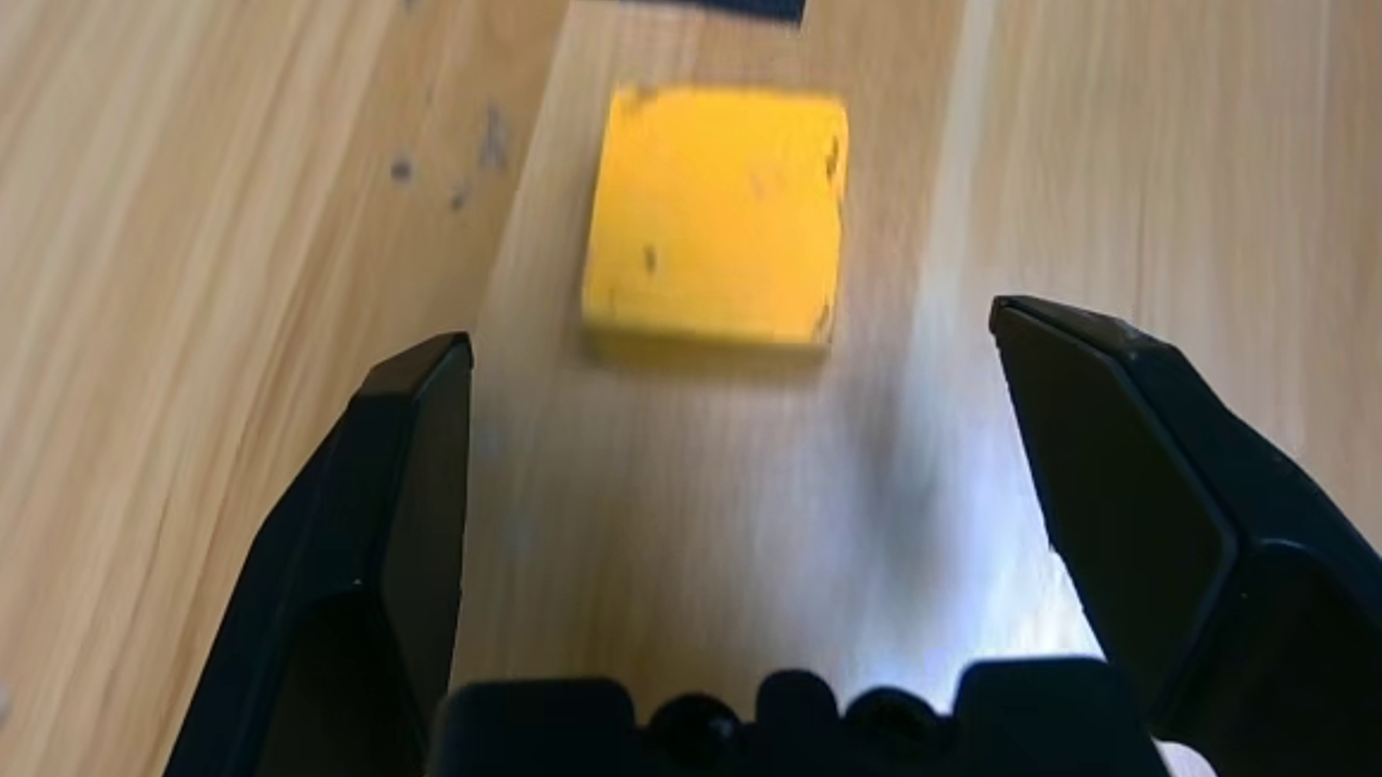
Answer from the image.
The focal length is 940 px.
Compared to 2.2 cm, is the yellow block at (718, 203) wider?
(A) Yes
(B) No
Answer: (A) Yes
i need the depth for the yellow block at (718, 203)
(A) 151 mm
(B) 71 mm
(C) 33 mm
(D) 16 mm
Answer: (A) 151 mm
